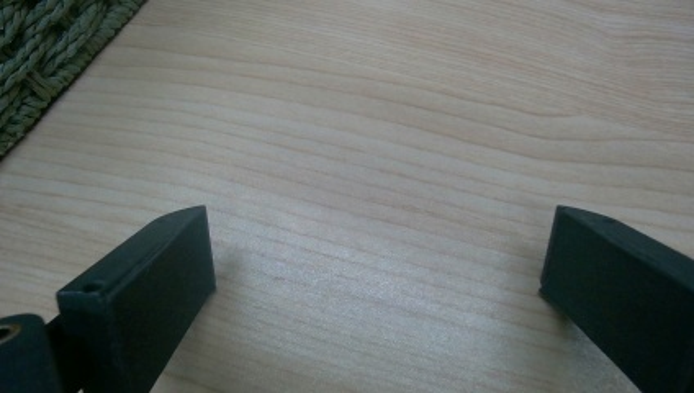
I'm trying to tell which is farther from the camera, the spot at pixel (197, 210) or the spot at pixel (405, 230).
spot at pixel (405, 230)
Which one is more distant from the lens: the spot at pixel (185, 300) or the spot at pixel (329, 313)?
spot at pixel (329, 313)
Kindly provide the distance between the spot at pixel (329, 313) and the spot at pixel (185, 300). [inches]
1.5
